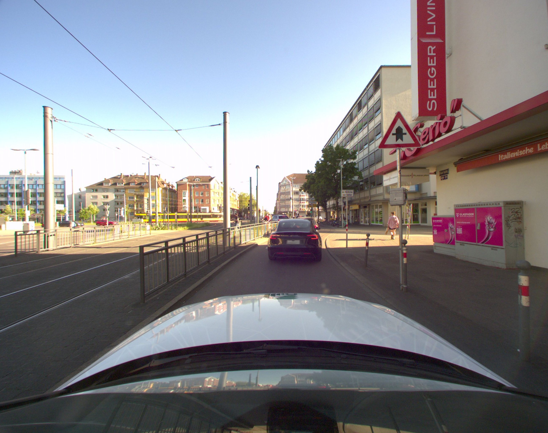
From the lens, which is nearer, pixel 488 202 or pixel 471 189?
pixel 488 202

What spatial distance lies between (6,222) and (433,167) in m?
59.5

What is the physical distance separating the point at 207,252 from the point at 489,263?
7.93m

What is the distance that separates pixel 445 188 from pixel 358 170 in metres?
26.8

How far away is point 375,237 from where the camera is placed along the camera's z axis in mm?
13382

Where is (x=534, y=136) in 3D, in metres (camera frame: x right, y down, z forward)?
(5.98, -1.81, 4.77)

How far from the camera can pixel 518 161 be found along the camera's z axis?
5.32 metres

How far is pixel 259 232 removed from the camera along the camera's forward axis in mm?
12726

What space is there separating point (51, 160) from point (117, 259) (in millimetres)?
6523

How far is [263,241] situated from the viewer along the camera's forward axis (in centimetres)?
1174

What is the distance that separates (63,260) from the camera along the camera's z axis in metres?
7.26

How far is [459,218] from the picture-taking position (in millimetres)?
6457

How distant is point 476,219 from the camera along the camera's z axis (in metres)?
5.91

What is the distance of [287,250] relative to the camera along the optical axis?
255 inches

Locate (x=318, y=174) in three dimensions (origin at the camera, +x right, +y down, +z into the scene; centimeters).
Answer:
(577, -561, 2887)

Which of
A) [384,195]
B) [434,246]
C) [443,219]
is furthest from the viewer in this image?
[384,195]

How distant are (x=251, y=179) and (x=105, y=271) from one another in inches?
850

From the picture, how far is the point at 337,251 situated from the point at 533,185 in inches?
220

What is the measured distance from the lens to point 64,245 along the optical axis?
36.9 feet

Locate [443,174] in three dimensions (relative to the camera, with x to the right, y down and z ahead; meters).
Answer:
(6.16, -1.48, 7.64)

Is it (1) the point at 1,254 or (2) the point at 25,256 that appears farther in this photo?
(1) the point at 1,254

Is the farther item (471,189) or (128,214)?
(128,214)

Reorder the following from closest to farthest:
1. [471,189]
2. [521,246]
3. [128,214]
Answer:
[521,246]
[471,189]
[128,214]
